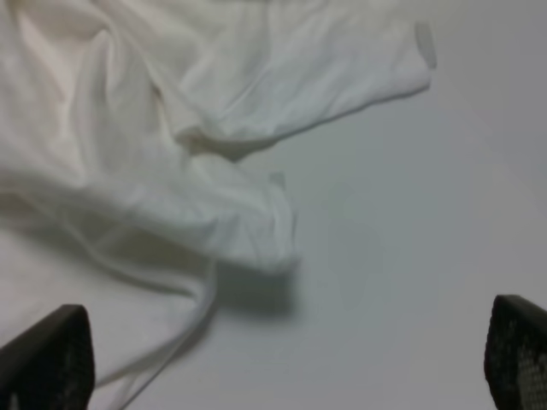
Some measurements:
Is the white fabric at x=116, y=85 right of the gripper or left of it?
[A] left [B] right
[A] left
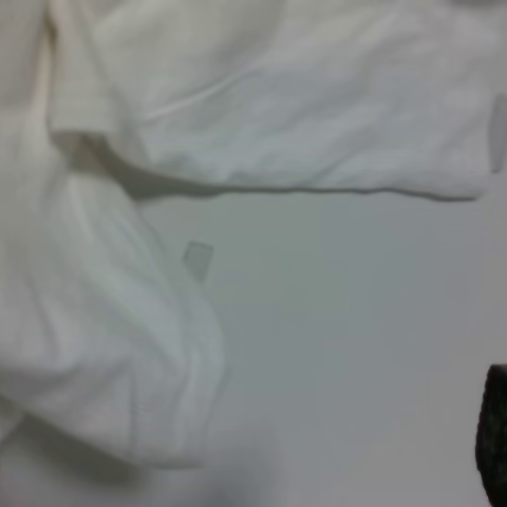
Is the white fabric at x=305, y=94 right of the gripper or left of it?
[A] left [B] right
[B] right
